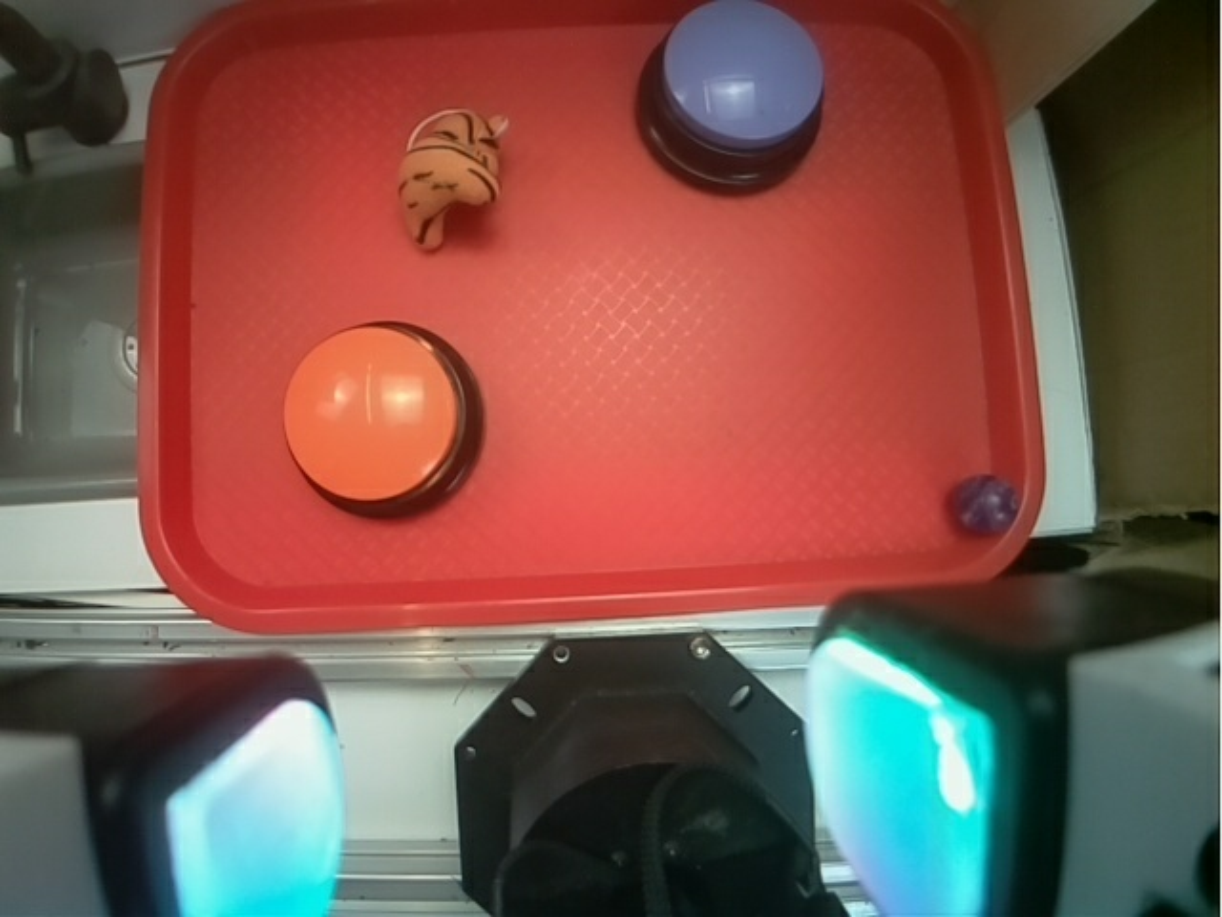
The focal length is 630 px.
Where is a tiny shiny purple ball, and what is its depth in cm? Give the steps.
Pixel: (984, 503)
Endpoints: (949, 505), (1020, 505)
Size in the image = 1020 - 949 = 71 px
Physical size ≈ 3.0 cm
Depth = focal length × physical size / size in the image = 630 × 3.0 / 71 = 26.6 cm
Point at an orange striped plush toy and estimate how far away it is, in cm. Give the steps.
Pixel: (447, 174)
Endpoints: (440, 245), (458, 109)
Size in the image = √((458 - 440)² + (245 - 109)²) = 137 px
Physical size ≈ 6.1 cm
Depth = focal length × physical size / size in the image = 630 × 6.1 / 137 = 28.1 cm
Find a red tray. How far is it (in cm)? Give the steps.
Pixel: (573, 381)
Endpoints: (140, 317), (1028, 317)
Size in the image = 1028 - 140 = 888 px
Physical size ≈ 42.1 cm
Depth = focal length × physical size / size in the image = 630 × 42.1 / 888 = 29.9 cm
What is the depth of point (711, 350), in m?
0.302
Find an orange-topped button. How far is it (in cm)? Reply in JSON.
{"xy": [382, 417], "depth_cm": 26.2}
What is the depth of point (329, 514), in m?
0.293
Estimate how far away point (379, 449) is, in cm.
26.2
